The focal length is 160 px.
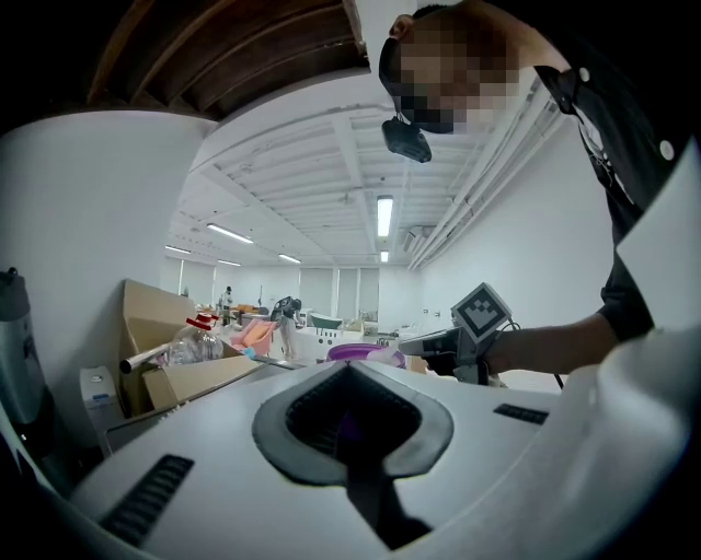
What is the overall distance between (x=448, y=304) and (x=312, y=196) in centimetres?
317.2

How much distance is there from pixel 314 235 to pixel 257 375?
3.84 m

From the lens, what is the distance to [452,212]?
1.81 meters

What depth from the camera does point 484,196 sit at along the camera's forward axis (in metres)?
1.47

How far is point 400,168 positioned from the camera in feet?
5.49

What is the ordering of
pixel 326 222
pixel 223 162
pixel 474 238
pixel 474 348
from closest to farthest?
pixel 474 348
pixel 223 162
pixel 474 238
pixel 326 222

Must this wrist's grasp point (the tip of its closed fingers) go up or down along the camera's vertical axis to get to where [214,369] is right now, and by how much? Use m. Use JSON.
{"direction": "down", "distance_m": 0.283}

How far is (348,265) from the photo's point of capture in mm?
5069

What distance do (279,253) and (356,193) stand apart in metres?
3.40

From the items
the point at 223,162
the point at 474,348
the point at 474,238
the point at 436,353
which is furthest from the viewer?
the point at 474,238

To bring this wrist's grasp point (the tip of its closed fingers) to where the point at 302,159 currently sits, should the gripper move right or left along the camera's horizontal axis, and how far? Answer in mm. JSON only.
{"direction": "left", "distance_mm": 508}

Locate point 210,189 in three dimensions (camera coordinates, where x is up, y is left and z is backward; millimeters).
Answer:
(1361, 2033, -1866)

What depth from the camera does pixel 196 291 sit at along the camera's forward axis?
3.84 meters

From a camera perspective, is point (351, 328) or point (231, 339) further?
point (351, 328)

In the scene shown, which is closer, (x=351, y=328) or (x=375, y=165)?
(x=375, y=165)

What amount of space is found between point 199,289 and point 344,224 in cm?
456.6

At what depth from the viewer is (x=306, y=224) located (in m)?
3.39

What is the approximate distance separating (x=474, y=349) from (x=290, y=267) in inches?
206.36

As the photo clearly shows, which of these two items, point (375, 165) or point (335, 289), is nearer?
point (375, 165)

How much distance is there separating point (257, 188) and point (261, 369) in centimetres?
248.1

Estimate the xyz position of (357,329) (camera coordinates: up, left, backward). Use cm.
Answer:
(-148.4, -30.5, -487.3)

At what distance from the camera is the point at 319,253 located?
4803 millimetres

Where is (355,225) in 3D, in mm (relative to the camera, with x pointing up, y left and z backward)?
(1151, -166, -3358)

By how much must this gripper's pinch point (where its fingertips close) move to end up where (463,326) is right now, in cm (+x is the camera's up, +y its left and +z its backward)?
(-1.0, -15.2, -8.7)

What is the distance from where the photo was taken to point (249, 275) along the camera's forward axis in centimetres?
492.1

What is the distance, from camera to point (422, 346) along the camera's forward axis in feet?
0.82

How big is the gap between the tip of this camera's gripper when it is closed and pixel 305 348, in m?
3.67
